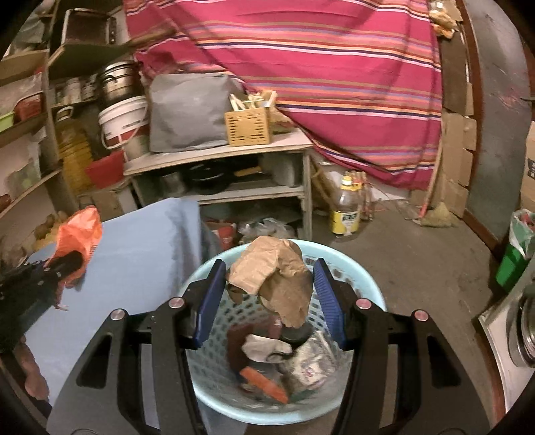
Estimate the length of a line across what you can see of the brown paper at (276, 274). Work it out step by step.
Actual size ≈ 5.1 cm
Opposite edges: (244, 250), (310, 299)
Size in pixels = sqrt((310 - 244)^2 + (299 - 250)^2) = 82 px
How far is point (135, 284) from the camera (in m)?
0.274
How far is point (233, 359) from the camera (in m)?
0.303
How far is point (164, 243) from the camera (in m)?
0.362
